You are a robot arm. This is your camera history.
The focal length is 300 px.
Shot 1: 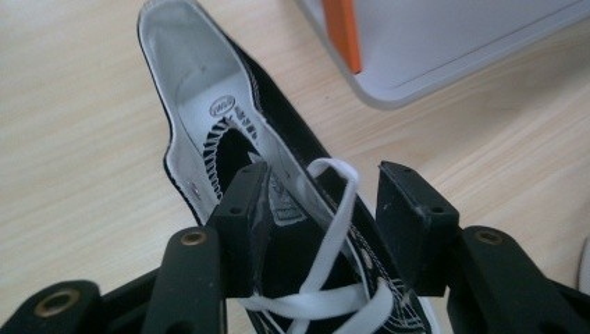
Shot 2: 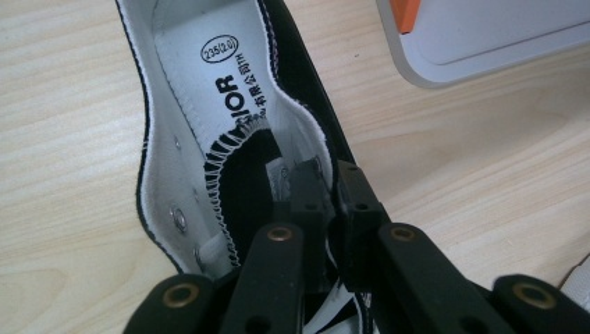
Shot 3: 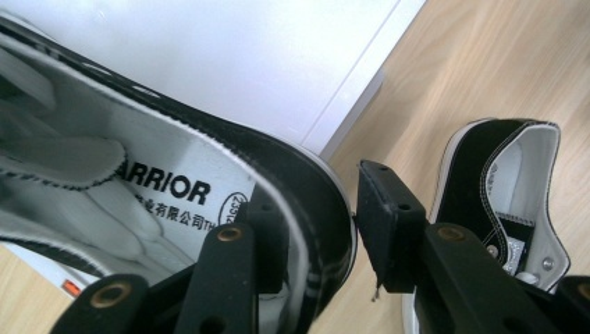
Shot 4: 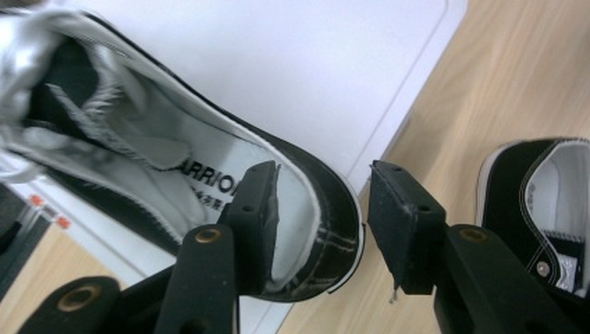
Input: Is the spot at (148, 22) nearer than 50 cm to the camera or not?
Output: yes
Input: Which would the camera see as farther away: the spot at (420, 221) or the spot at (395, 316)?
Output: the spot at (395, 316)
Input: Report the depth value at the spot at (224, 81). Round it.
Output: 18 cm
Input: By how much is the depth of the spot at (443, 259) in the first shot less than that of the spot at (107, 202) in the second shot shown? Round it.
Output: 8 cm
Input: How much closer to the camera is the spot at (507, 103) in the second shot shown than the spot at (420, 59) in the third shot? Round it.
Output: 12 cm
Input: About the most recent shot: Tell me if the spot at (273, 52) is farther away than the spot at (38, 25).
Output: yes
